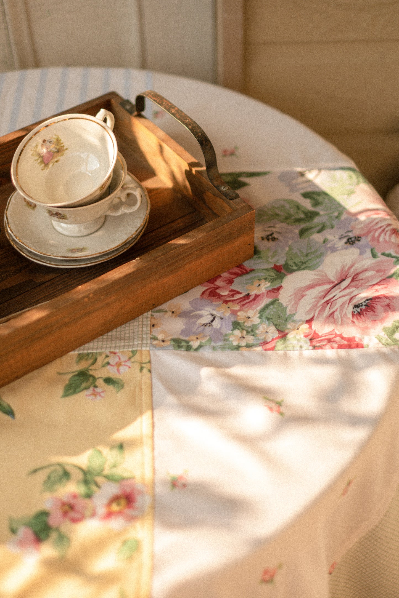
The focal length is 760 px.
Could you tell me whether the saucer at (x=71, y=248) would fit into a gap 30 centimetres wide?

Yes

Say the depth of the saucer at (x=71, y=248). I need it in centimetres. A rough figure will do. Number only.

75

